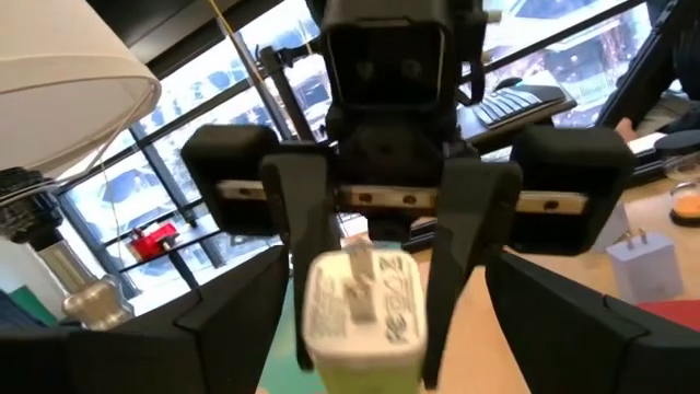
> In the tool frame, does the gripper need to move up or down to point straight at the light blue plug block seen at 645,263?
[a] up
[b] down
[b]
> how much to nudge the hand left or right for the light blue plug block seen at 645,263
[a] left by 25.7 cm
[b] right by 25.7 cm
[b]
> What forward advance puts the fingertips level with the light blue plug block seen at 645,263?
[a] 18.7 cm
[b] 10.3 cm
[a]
